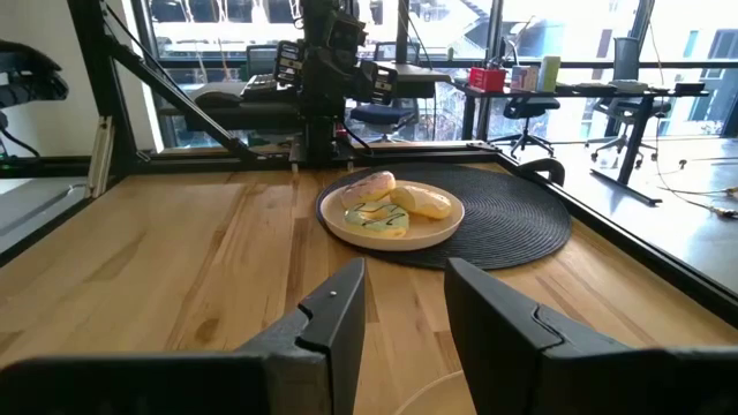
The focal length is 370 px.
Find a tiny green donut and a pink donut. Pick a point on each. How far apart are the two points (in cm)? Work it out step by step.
Tiny green donut: pixel (375, 218), depth ≈ 46.7 cm
Pink donut: pixel (370, 189), depth ≈ 50.5 cm
Gap across the image ≈ 3.8 cm
Depth gap = 50.5 − 46.7 = 3.8 cm
Straight-line distance = √(gap across the image² + depth gap²) = √(3.8² + 3.8²) = 5.4 cm
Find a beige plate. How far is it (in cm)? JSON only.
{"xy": [429, 231], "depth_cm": 47.1}
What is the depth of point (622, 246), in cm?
46.8
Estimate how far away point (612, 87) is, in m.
2.612
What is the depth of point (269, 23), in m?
3.143
